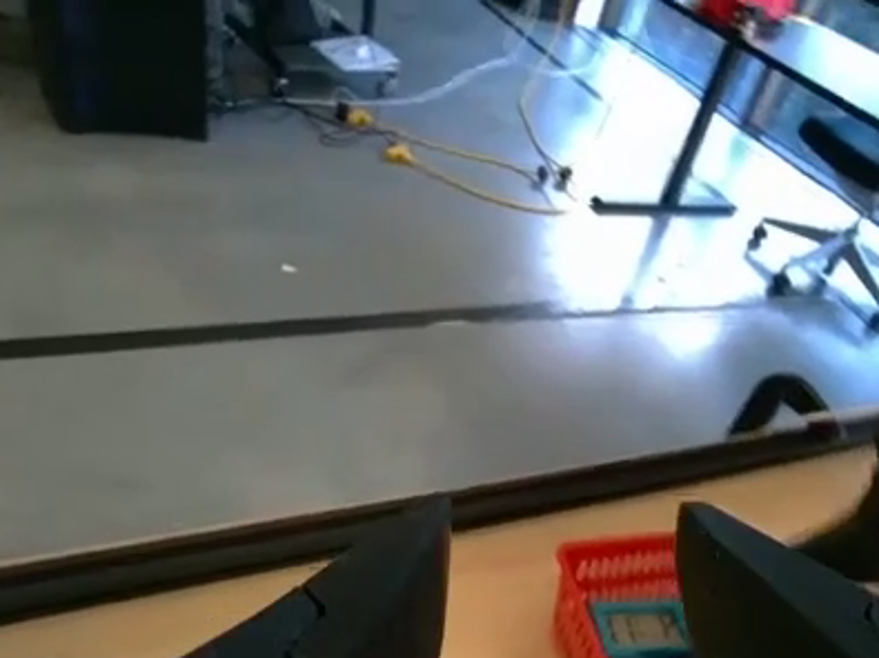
<question>What movement along the gripper's own three axes takes its tips to the red basket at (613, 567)?</question>
<answer>56 mm to the right, 168 mm down and 252 mm forward.</answer>
